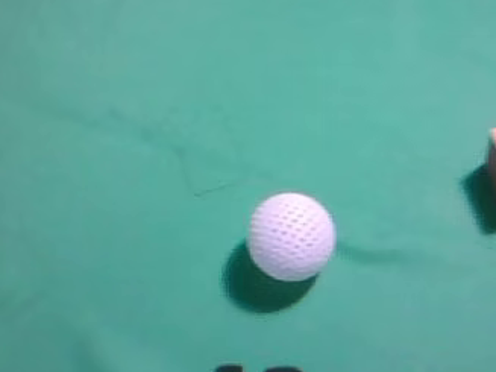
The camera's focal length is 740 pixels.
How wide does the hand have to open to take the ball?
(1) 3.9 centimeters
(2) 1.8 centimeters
1
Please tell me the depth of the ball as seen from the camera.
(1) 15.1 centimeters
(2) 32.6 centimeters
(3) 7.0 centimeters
2
